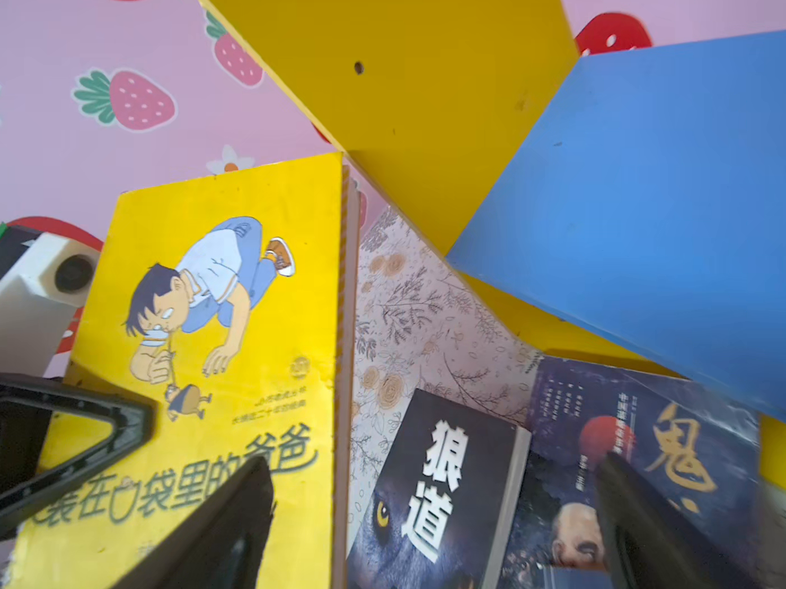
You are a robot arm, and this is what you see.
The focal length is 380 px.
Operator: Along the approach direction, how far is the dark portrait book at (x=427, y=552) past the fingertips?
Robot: Close to 10.9 cm.
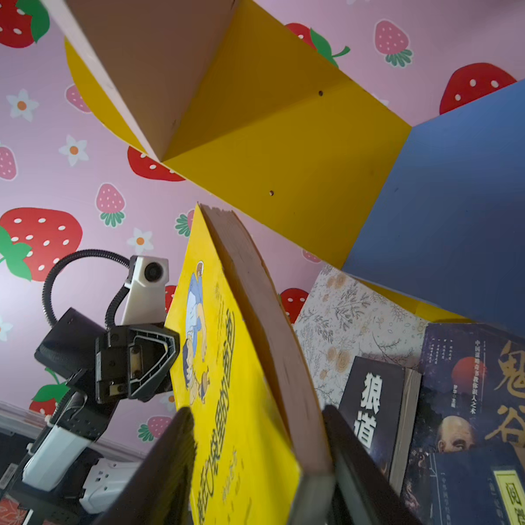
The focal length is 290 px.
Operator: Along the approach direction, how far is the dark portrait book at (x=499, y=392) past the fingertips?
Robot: Close to 12.8 cm.
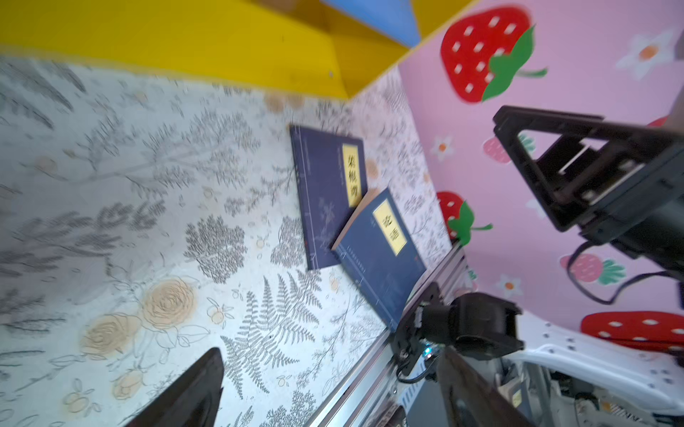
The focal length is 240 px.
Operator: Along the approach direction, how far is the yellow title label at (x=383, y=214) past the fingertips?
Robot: Close to 27.9 cm.
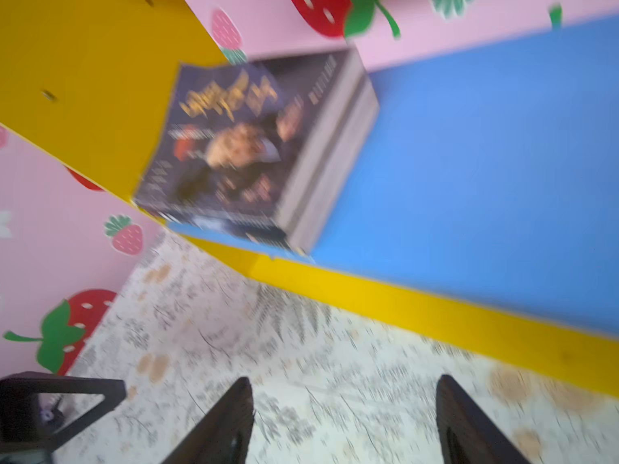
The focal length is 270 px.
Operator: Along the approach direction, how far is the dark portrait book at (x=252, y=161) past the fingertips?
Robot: Close to 14.4 cm.
